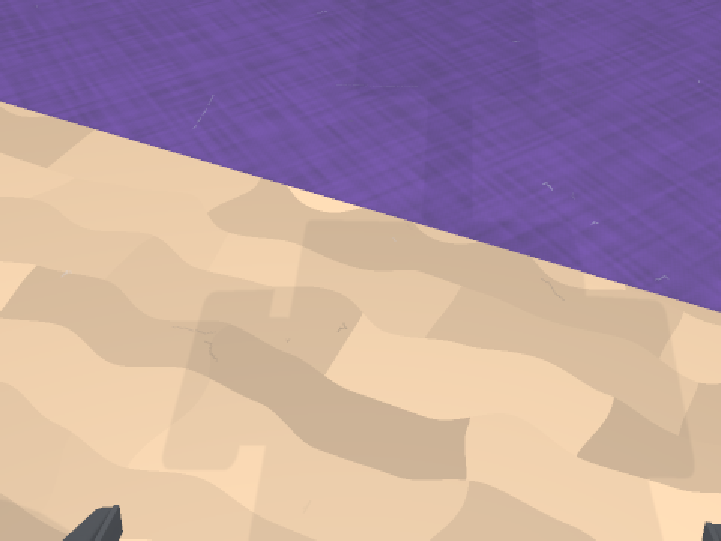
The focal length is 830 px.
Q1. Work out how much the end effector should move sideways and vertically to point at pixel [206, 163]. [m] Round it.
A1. left by 0.07, up by 0.01

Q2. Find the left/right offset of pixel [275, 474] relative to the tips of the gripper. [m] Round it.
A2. left by 0.03

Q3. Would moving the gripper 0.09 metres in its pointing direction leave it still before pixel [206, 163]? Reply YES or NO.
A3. YES.

